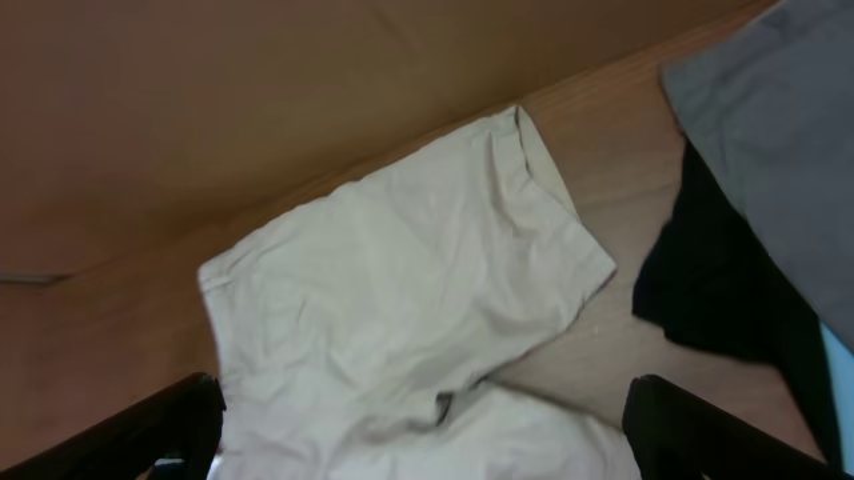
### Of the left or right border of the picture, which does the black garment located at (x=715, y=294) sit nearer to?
right

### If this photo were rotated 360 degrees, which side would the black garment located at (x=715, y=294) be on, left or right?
right

